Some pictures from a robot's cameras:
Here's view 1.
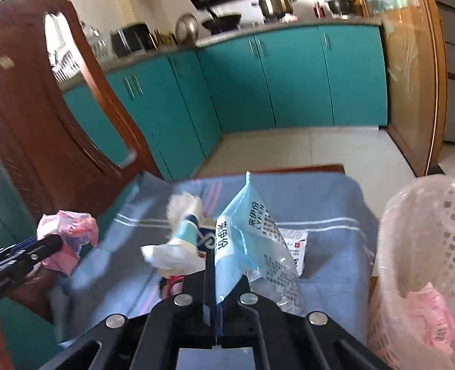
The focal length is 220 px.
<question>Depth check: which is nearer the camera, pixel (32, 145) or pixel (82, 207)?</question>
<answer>pixel (32, 145)</answer>
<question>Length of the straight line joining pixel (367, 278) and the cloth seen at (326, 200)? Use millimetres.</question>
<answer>roughly 133 mm</answer>
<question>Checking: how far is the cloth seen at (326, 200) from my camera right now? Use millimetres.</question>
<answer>roughly 298 mm</answer>
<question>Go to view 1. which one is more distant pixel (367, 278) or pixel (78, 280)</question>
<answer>pixel (78, 280)</answer>
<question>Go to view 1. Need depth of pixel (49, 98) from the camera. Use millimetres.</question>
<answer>roughly 273 mm</answer>
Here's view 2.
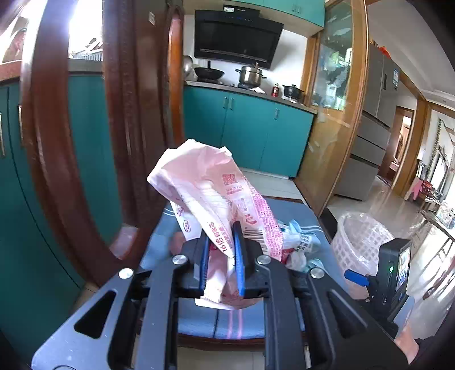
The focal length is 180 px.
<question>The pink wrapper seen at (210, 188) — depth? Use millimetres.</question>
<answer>roughly 111 mm</answer>
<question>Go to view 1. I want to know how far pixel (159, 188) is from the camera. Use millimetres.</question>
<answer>roughly 462 mm</answer>
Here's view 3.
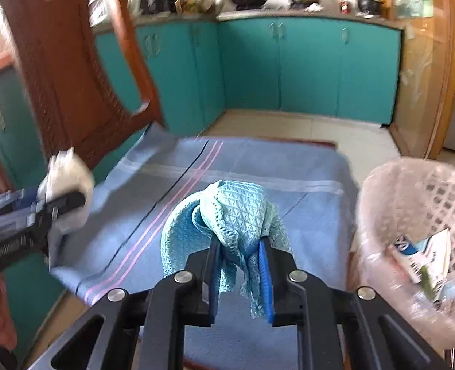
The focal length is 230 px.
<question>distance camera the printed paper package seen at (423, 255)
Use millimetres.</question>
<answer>roughly 259 mm</answer>
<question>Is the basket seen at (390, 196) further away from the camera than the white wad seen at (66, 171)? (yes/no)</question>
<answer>yes</answer>
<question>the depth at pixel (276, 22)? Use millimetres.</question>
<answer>roughly 1142 mm</answer>
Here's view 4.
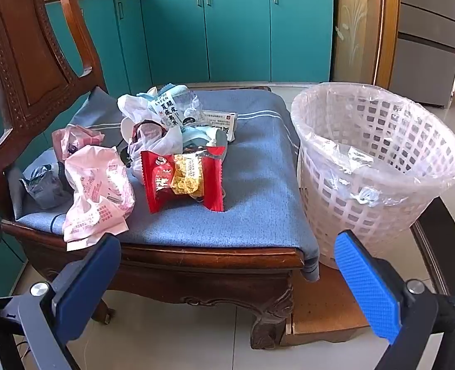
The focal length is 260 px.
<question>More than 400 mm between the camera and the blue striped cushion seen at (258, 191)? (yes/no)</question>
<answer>no</answer>
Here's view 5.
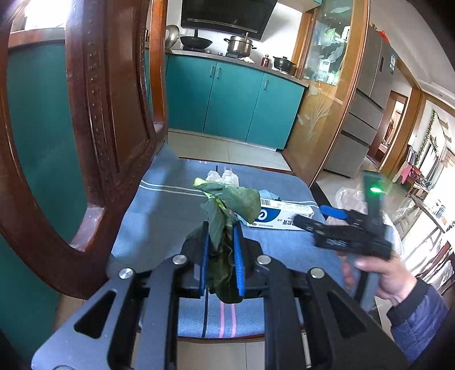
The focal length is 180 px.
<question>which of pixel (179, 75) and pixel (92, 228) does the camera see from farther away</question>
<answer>pixel (179, 75)</answer>
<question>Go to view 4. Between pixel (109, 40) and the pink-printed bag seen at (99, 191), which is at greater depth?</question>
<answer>pixel (109, 40)</answer>
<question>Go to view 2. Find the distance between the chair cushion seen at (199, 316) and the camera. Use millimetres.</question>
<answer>roughly 195 mm</answer>
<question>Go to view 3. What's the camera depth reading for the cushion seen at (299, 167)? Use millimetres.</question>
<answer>roughly 346 mm</answer>
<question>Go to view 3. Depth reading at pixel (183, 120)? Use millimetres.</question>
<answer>roughly 1181 mm</answer>
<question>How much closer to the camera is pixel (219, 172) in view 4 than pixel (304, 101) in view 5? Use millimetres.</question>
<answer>1121 mm</answer>
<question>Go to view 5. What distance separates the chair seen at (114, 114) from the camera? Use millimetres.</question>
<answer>roughly 170 mm</answer>
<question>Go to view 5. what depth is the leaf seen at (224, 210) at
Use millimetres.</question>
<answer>roughly 117 mm</answer>
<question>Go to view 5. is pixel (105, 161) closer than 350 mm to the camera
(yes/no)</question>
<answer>yes</answer>
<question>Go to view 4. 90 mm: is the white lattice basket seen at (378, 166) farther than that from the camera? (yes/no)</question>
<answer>yes</answer>
